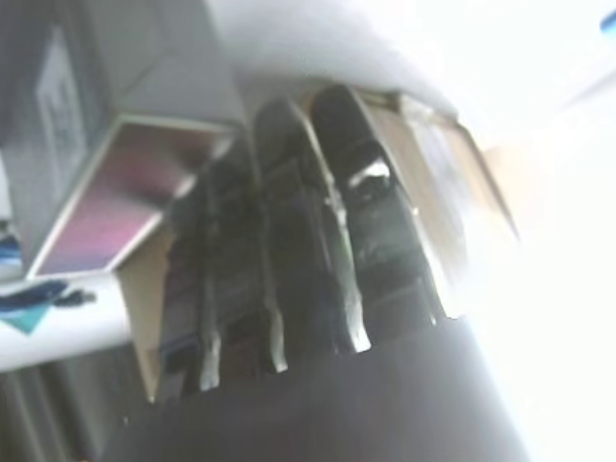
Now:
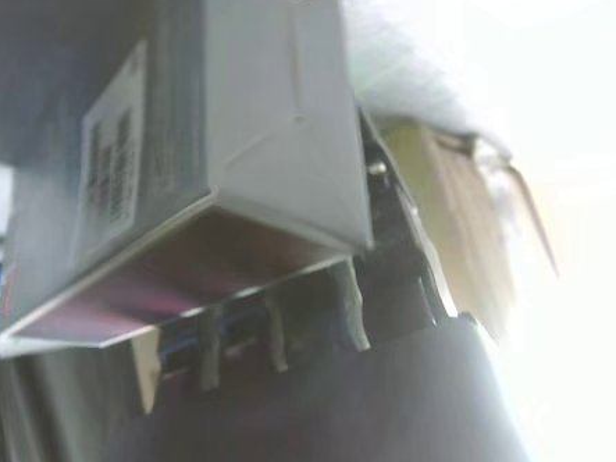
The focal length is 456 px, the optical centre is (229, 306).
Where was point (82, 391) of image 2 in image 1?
[106, 394]
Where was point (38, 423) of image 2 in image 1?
[67, 427]
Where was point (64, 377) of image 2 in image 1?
[89, 382]
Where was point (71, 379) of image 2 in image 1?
[95, 383]
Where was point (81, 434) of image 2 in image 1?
[108, 435]
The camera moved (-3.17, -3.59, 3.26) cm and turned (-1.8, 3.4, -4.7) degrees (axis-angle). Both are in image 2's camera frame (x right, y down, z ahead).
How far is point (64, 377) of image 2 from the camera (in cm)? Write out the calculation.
Match in image 1: (89, 382)
Lens distortion: small
With the camera's turn undone = (89, 382) rotated by (1.8, -3.4, 4.7) degrees = (54, 356)
Disparity in y = 356 - 377 = -21 px
Pixels from centre = 356 - 306 = 50 px
Depth = (focal length · move down - pixels from centre · move ahead) / disparity = (456 · (-3.59) - 50 · 3.26) / (-21) = (-1637.04 - 163) / (-21) = -1800.04 / (-21) = 85.7 cm
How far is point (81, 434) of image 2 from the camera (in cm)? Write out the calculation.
Match in image 1: (108, 435)
Lens distortion: small
With the camera's turn undone = (108, 435) rotated by (1.8, -3.4, 4.7) degrees = (70, 410)
Disparity in y = 410 - 434 = -24 px
Pixels from centre = 410 - 306 = 104 px
Depth = (focal length · move down - pixels from centre · move ahead) / disparity = (456 · (-3.59) - 104 · 3.26) / (-24) = (-1637.04 - 339.04) / (-24) = -1976.08 / (-24) = 82.3 cm
